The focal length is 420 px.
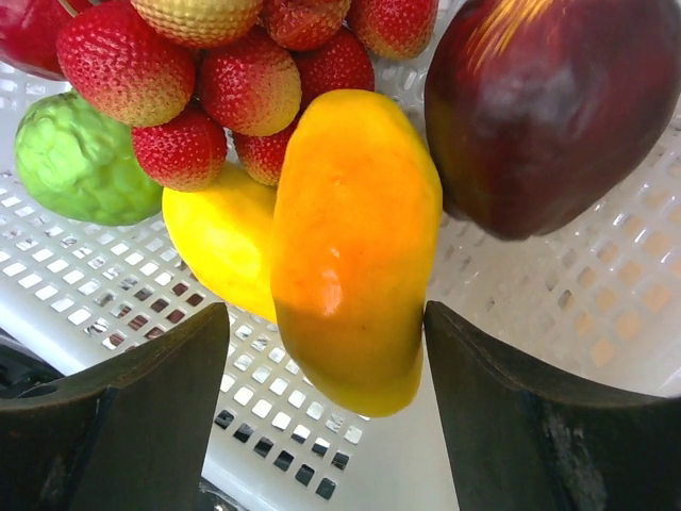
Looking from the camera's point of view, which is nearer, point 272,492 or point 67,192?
point 272,492

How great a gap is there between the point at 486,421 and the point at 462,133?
3.25 inches

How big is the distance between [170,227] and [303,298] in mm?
105

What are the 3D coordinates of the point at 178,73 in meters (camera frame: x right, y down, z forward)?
(-0.053, -0.059, 0.133)

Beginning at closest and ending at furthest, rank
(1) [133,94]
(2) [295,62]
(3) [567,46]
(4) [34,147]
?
(3) [567,46] → (1) [133,94] → (2) [295,62] → (4) [34,147]

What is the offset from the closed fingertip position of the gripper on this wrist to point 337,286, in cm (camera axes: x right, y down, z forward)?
(0.4, -1.1, -2.3)

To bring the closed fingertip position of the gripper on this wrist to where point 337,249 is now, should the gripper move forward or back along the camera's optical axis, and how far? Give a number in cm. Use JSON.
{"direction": "back", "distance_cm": 2.4}

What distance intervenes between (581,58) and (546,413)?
0.090 metres

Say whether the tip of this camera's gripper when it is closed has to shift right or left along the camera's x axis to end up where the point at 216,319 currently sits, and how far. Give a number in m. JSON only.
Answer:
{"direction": "left", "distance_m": 0.035}

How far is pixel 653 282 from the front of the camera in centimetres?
10.9

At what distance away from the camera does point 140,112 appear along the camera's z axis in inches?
5.25

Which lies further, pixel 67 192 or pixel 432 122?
pixel 67 192

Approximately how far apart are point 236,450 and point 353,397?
0.214 ft

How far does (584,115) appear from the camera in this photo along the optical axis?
0.109 meters

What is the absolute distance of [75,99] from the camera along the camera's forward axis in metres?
0.186

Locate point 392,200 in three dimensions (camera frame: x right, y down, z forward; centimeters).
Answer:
(1.5, -1.7, 12.6)

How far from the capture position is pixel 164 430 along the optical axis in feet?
0.311

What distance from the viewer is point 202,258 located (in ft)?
0.634

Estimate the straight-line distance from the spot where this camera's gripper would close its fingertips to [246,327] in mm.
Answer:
82

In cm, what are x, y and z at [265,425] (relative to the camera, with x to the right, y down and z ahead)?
(-3.4, 7.4, 18.3)

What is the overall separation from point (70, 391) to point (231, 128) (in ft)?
0.375

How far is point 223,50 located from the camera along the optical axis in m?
0.140

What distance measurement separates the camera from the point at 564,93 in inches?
4.23

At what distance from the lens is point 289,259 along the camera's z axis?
0.134 meters

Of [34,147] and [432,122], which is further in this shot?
[34,147]

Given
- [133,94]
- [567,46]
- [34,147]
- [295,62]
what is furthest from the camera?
[34,147]

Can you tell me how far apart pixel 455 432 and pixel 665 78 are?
109 mm
